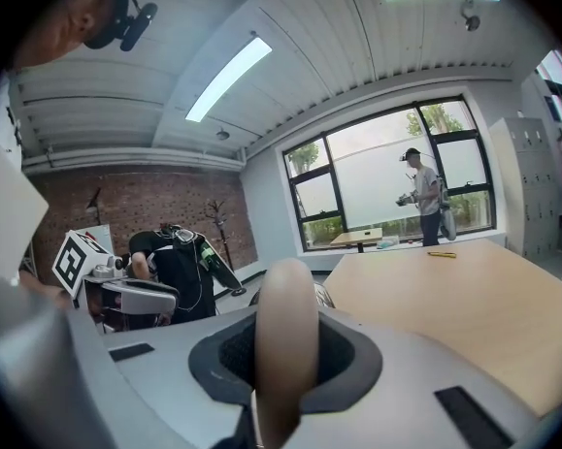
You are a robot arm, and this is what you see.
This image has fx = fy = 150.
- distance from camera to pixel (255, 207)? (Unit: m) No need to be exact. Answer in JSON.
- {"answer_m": 3.2}
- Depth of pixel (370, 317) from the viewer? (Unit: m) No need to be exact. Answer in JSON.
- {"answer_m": 0.4}
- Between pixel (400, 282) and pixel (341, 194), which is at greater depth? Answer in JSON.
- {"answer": "pixel (341, 194)"}
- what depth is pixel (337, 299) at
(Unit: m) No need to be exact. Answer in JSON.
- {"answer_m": 0.5}
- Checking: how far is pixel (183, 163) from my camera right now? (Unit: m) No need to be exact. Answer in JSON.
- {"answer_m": 2.2}
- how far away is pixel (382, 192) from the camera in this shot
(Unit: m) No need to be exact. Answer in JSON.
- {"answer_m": 2.0}
